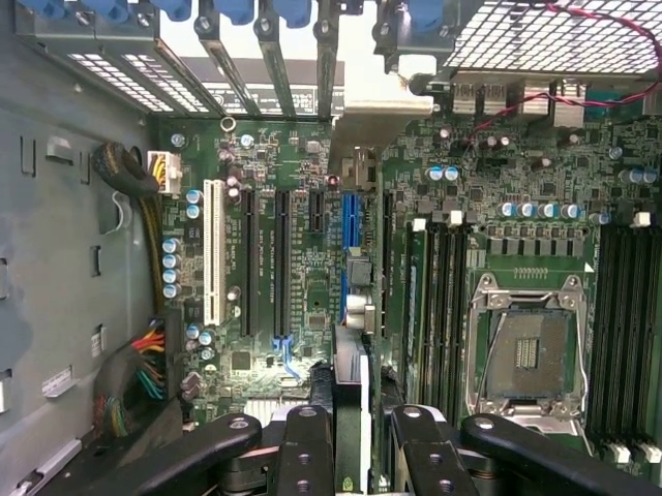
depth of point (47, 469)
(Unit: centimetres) 15.5
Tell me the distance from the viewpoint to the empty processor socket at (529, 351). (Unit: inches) 10.2
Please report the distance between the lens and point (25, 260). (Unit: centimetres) 14.6
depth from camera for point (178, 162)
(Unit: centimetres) 24.0
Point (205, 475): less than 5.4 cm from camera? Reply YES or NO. NO.
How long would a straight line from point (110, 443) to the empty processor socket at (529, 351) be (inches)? 9.5
